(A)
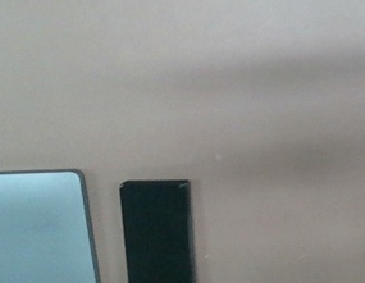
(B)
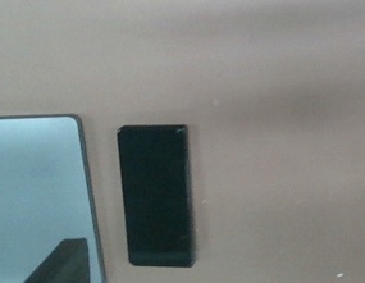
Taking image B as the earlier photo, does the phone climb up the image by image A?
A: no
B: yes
A
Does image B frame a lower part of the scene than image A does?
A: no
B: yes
B
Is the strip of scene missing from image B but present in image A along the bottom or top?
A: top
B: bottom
A
